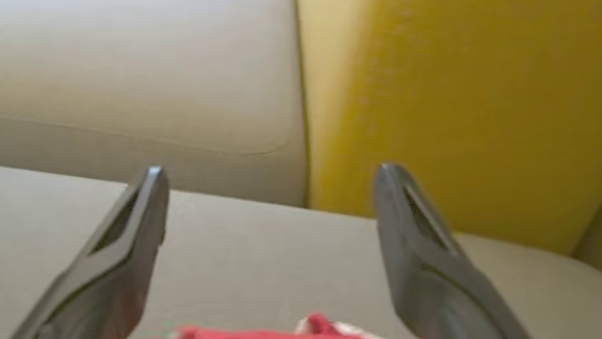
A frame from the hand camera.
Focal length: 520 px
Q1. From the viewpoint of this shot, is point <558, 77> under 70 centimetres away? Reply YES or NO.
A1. YES

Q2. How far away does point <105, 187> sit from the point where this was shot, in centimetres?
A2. 42.3 centimetres

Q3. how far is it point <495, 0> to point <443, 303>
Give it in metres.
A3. 0.445 metres

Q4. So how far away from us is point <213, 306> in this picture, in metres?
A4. 0.319 metres

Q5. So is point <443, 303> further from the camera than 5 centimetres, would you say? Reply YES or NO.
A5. YES

